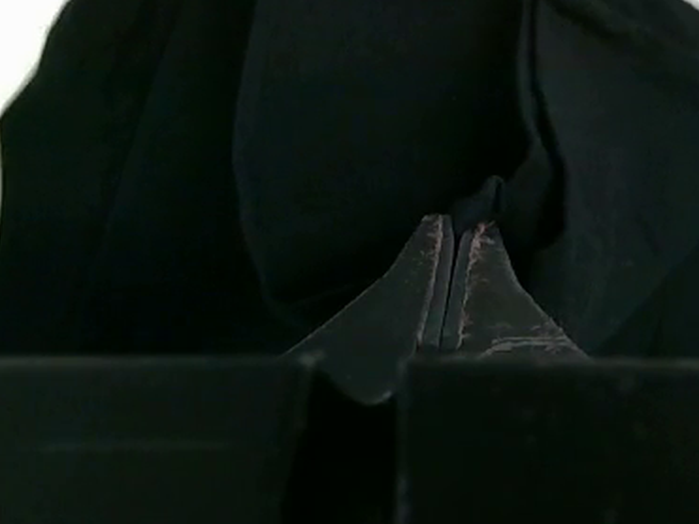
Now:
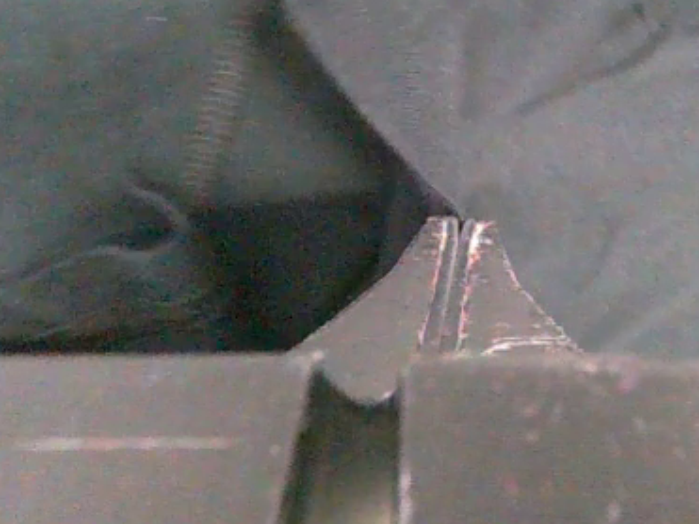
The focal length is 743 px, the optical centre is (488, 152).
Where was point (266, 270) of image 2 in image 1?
hidden
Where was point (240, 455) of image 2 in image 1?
on the gripper
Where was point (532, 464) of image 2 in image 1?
on the gripper
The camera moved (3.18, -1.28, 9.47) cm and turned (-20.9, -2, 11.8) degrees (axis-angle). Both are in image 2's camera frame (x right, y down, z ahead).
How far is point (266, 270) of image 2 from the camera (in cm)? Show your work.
Match in image 1: hidden, so can't triangulate
Estimated depth ≈ 19.7 cm
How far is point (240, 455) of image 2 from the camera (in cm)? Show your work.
Match in image 1: it moves with the camera, so can't triangulate
Estimated depth ≈ 3.4 cm
